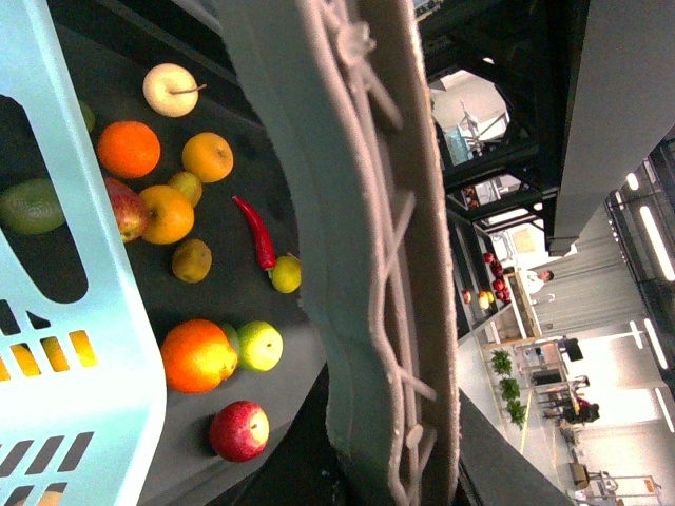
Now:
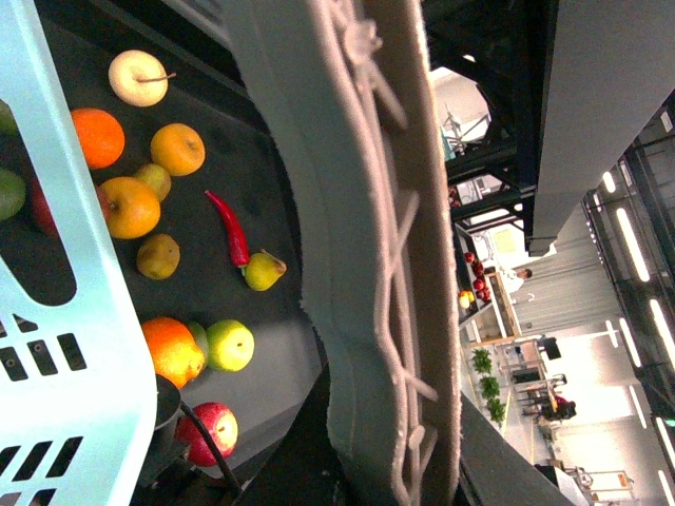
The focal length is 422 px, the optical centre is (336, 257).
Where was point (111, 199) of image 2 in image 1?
[149, 207]
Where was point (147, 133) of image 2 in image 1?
[179, 142]
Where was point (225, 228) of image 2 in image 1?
[252, 232]
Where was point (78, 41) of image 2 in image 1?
[115, 57]
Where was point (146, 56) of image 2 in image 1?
[177, 69]
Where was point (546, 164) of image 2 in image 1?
[570, 167]
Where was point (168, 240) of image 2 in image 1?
[200, 245]
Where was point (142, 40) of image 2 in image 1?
[174, 53]
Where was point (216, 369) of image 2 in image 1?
[247, 369]
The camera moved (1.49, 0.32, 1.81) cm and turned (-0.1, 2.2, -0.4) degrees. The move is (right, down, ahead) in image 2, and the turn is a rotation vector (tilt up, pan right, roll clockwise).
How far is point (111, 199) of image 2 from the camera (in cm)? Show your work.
Match in image 1: (149, 207)
Lens distortion: small
With the camera's turn undone = (149, 207) rotated by (0.1, -2.2, 0.4) degrees = (130, 204)
Parallax in x = 130 − 111 = 19 px
Pixels from centre = 130 − 336 = -206 px
Depth = (focal length × move right − pixels from centre × move ahead) / parallax = (422 × 1.49 − (-206) × 1.81) / 19 = (628.78 − (-372.86)) / 19 = 1001.64 / 19 = 52.7 cm
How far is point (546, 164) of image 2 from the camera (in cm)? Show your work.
Match in image 1: (570, 167)
Lens distortion: small
With the camera's turn undone = (570, 167) rotated by (0.1, -2.2, 0.4) degrees = (550, 170)
Parallax in y = 170 − 164 = 6 px, too small to triangulate
Depth by eye ≈ 58.7 cm
